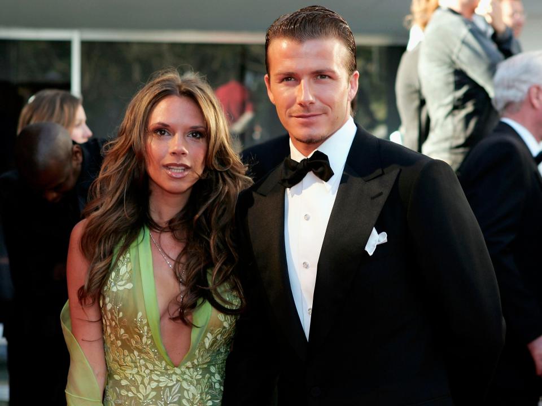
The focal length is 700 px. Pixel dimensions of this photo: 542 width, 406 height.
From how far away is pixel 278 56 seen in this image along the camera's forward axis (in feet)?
7.39

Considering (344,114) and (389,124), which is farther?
(389,124)

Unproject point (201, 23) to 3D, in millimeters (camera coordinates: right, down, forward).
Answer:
(-820, -2109, 8211)

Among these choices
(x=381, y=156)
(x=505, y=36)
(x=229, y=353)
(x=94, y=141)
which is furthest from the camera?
(x=505, y=36)

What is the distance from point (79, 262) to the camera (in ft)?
8.62

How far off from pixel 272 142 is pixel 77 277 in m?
1.35

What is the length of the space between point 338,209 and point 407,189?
22 cm

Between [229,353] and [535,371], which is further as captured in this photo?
[535,371]

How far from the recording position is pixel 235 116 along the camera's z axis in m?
8.73

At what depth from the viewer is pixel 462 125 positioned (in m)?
4.14

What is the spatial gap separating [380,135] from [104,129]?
3.53 m

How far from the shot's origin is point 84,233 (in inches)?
104

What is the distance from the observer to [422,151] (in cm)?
461

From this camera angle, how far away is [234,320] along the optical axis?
107 inches

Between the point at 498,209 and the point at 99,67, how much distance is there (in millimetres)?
6495

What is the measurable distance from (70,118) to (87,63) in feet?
16.0

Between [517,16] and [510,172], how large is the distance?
7.31ft

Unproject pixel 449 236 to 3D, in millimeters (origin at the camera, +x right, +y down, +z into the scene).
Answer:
(531, 100, 2074)

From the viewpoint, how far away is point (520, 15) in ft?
16.6

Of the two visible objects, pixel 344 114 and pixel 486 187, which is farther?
pixel 486 187

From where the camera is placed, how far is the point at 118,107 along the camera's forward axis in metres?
8.73

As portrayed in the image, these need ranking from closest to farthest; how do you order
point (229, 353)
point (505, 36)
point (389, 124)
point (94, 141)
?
point (229, 353)
point (94, 141)
point (505, 36)
point (389, 124)

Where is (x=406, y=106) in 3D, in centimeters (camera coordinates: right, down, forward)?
(92, -66, 473)
